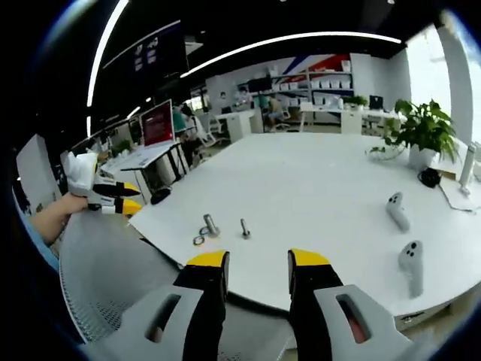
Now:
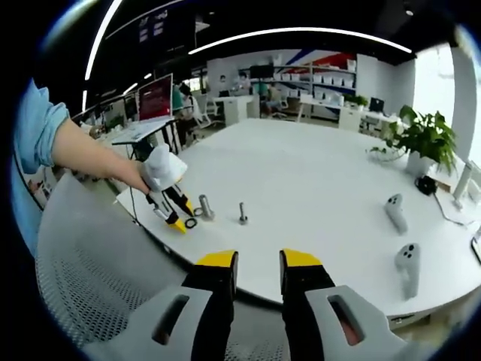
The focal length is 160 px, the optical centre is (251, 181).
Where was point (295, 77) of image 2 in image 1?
[293, 86]
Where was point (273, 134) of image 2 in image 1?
[275, 148]
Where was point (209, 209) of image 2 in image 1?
[214, 226]
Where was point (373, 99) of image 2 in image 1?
[371, 97]
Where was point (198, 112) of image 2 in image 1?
[202, 131]
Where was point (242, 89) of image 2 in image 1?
[244, 103]
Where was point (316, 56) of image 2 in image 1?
[311, 61]
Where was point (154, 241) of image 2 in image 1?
[168, 260]
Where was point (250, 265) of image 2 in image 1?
[253, 276]
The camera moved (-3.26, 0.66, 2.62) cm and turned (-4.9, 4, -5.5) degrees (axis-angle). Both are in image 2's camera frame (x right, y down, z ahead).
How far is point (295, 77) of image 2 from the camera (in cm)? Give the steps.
Match in image 1: (293, 86)
Lens distortion: too large to triangulate
Depth by eye ≈ 422.1 cm
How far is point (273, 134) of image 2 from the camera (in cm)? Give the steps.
Match in image 1: (275, 148)
Lens distortion: small
Without the rotation = (275, 148) rotated by (4.9, -4, 5.5) degrees = (268, 136)
Shift in x = 268 - 273 = -5 px, too small to triangulate
Depth by eye ≈ 91.0 cm
